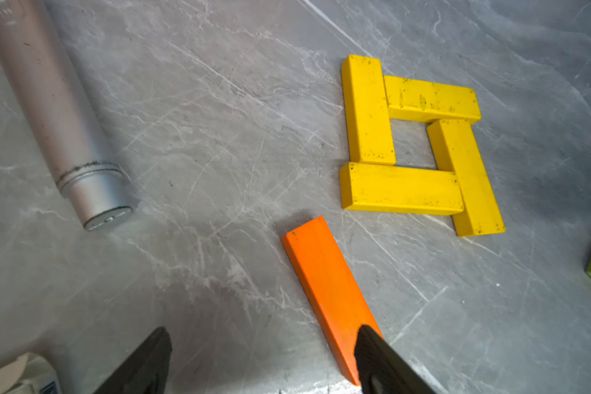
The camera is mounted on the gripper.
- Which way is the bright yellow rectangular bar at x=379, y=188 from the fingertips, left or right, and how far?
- 81 mm right, approximately.
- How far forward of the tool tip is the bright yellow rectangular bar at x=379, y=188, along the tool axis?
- Estimated 95 mm.
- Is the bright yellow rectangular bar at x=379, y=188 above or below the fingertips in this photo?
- The bright yellow rectangular bar at x=379, y=188 appears above the fingertips in the photo.
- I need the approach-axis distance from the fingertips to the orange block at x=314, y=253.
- 60 mm from the fingertips.
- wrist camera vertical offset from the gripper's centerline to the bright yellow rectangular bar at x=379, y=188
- You need 18 mm up.
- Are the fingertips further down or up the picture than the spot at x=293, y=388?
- The fingertips are further up in the picture.
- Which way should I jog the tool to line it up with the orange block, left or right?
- From what I can see, right.
